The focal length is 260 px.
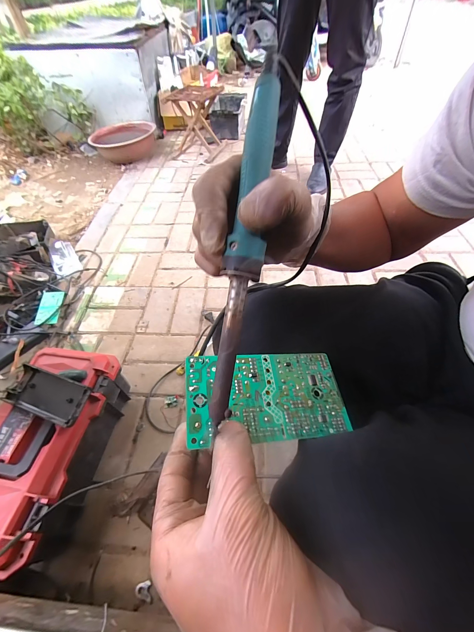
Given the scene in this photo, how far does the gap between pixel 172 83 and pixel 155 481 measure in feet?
6.56

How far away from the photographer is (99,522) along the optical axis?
52.3 centimetres

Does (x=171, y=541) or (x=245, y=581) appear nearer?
(x=245, y=581)

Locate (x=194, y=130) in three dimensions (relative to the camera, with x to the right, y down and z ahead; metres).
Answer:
(-0.240, -1.040, 1.473)

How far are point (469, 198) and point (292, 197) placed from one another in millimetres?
206

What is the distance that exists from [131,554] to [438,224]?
2.383 feet

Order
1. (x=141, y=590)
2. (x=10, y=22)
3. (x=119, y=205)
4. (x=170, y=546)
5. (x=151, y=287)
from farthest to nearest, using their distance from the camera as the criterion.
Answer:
(x=10, y=22) → (x=119, y=205) → (x=151, y=287) → (x=141, y=590) → (x=170, y=546)

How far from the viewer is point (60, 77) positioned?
1428mm

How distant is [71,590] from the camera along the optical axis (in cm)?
47.2

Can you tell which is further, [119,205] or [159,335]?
[119,205]

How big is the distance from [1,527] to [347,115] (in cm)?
163.3

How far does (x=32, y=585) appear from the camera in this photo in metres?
0.47

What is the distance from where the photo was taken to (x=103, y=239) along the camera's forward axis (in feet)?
3.62

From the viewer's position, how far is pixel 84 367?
54.5cm

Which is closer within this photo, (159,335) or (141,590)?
(141,590)

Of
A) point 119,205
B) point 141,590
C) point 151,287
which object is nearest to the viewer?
point 141,590

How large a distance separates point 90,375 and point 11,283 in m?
0.61

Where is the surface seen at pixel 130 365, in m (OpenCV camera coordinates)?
(-0.302, 0.139, 0.745)

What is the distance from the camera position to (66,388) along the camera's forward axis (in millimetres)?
508

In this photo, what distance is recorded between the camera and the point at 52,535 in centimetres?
44.9

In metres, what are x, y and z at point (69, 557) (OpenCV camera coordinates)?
(-0.316, 0.455, 0.496)

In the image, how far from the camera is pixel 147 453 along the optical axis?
23.49 inches

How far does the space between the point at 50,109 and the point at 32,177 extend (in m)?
0.36
